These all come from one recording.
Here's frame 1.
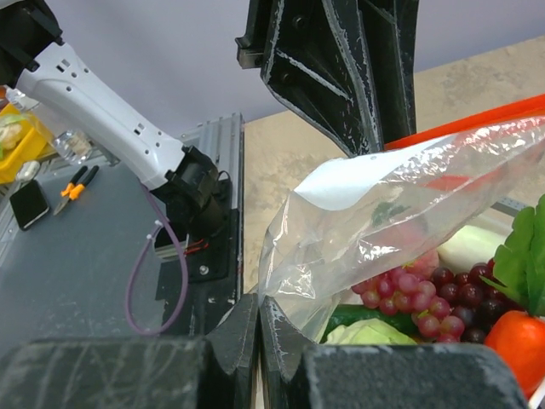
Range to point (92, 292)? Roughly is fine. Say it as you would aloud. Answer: Sixty centimetres
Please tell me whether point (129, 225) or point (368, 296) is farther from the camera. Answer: Point (129, 225)
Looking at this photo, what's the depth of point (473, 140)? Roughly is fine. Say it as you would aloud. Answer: Eleven centimetres
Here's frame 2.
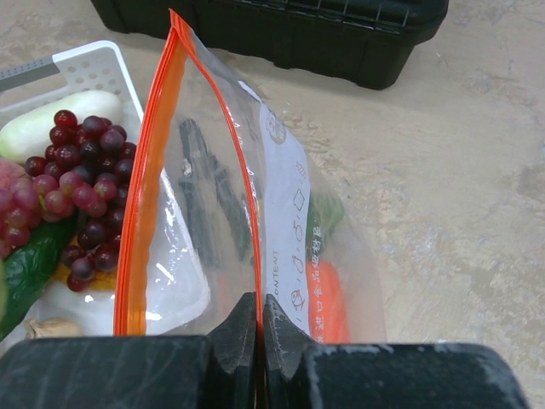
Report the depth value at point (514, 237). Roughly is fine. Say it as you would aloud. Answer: Thirty-eight centimetres
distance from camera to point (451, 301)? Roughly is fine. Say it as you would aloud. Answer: Thirty-six centimetres
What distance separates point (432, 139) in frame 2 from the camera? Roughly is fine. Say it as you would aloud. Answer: Forty-three centimetres
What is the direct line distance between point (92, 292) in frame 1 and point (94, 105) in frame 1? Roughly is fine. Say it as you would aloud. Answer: Thirty-three centimetres
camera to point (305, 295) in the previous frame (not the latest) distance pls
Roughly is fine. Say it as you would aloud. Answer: Thirteen centimetres
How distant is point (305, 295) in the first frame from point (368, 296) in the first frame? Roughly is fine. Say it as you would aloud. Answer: Twenty-seven centimetres
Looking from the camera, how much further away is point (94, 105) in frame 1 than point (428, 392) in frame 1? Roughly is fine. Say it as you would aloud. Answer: Forty centimetres
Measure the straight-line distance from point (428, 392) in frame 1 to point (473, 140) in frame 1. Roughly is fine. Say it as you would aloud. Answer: Ten centimetres
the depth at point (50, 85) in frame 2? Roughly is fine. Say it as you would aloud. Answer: Thirty-nine centimetres
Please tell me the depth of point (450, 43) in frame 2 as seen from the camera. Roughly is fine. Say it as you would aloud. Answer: Forty-eight centimetres
